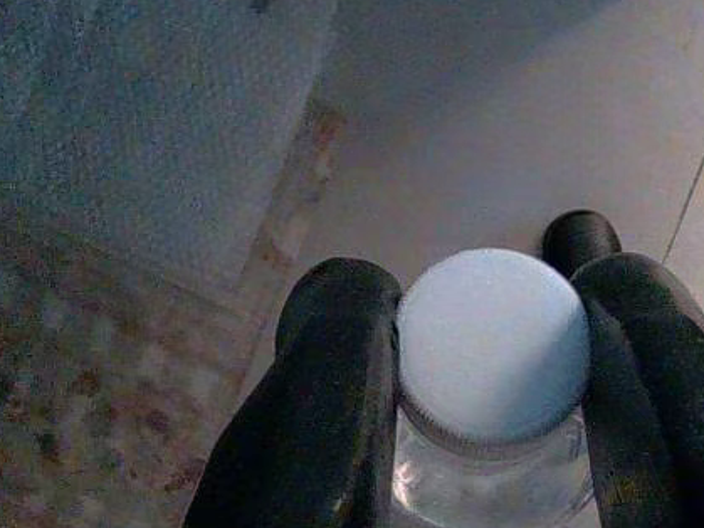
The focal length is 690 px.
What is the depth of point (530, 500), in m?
0.104
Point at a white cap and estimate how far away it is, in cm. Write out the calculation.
Position in the image: (494, 343)
Edges: (489, 249), (499, 443)
Apparent size = sqrt((499 - 489)^2 + (443 - 249)^2) = 194 px
True size ≈ 2.6 cm
Distance from the camera = focal length * true size / apparent size = 690 * 2.6 / 194 = 9.2 cm
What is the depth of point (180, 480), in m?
0.650
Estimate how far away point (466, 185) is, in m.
0.609
